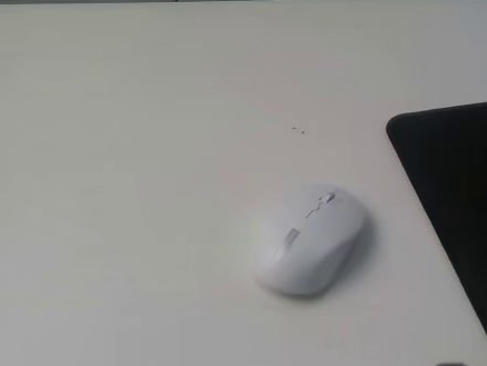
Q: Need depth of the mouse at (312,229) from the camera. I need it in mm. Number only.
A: 469
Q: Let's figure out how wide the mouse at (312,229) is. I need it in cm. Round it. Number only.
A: 6
